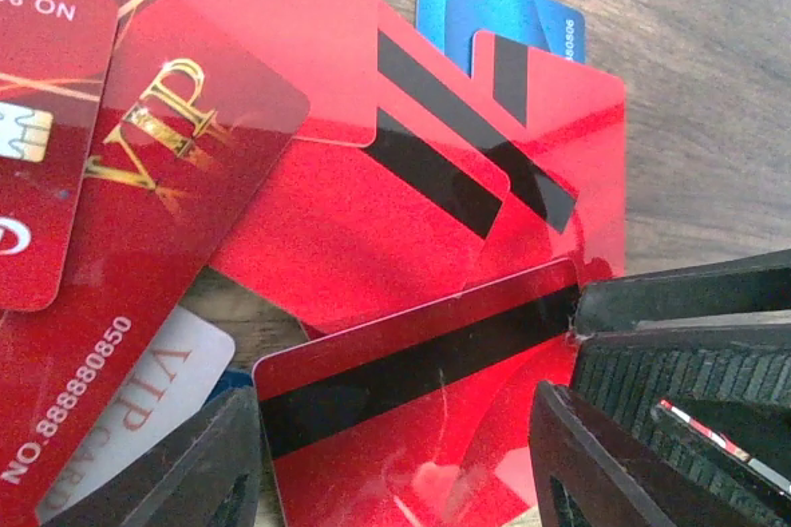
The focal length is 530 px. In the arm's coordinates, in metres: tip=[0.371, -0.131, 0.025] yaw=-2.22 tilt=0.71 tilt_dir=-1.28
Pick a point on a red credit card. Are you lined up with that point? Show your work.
Red credit card: at (35, 42)
Spot straight below the gripper: (368, 405)
Error right in the picture ≈ -0.061 m
Error up in the picture ≈ 0.063 m
Picture right, in the arm's axes = (cos(yaw), sin(yaw)) = (cos(-2.22), sin(-2.22)) = (-0.605, -0.797)
Picture up, in the arm's axes = (-sin(yaw), cos(yaw)) = (0.797, -0.605)
Move = error right × picture right + error up × picture up = -0.061 × (-0.605, -0.797) + 0.063 × (0.797, -0.605) = (0.087, 0.011) m
New position = tip + move = (0.371, -0.131) + (0.087, 0.011) = (0.458, -0.120) m
Distance to move = √(0.087² + 0.011²) = 0.088 m
Lined up (within 0.02 m)? 0.088 ≥ 0.02, so no
